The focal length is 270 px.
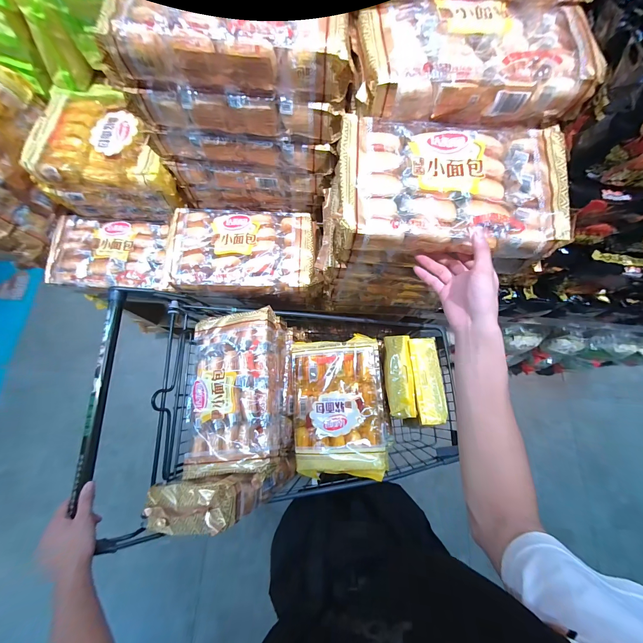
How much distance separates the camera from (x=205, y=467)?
544mm

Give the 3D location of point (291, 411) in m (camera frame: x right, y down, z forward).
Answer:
(-0.078, 0.232, 0.701)

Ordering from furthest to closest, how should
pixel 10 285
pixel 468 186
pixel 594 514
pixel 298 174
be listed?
pixel 10 285 → pixel 594 514 → pixel 298 174 → pixel 468 186

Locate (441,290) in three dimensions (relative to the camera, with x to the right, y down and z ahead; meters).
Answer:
(0.187, -0.048, 0.428)

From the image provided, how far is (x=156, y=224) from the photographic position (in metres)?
0.71

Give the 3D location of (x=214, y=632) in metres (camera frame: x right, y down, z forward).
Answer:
(-0.435, 1.257, 1.108)

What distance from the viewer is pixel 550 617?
226 millimetres

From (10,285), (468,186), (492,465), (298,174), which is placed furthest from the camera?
(10,285)

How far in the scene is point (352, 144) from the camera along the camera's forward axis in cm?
39.9

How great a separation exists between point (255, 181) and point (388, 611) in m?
0.71

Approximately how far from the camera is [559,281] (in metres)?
0.67

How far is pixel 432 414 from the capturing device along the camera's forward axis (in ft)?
2.21

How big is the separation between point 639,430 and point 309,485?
1.89 m

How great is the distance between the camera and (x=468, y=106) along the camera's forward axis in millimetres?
403

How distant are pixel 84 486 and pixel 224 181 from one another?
2.101 ft

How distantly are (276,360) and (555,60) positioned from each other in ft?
2.25

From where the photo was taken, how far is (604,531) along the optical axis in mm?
1308

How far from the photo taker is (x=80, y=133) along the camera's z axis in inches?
23.77

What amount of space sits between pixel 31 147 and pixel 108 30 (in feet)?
1.29

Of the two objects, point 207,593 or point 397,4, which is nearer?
point 397,4

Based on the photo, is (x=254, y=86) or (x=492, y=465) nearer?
(x=492, y=465)

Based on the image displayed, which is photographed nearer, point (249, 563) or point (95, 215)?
point (95, 215)

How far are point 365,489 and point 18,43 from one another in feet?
3.99
